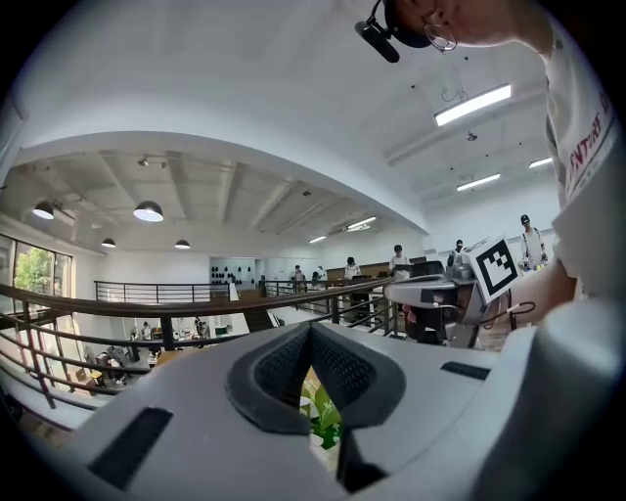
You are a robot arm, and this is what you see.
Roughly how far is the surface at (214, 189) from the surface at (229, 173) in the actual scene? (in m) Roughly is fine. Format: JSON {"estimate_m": 0.9}
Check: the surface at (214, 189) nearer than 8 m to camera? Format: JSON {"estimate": true}
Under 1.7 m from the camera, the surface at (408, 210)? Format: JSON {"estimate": false}
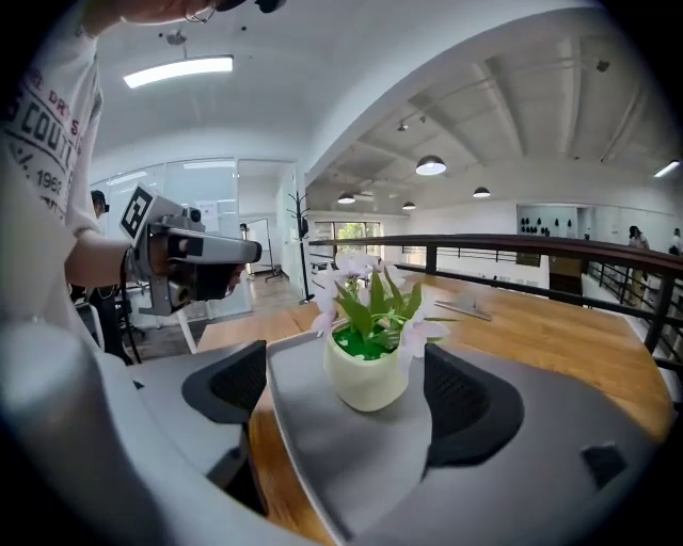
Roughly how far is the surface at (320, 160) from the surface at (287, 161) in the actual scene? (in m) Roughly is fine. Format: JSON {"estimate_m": 0.7}
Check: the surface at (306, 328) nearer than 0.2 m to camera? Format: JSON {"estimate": false}
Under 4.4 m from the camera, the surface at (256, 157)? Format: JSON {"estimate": true}
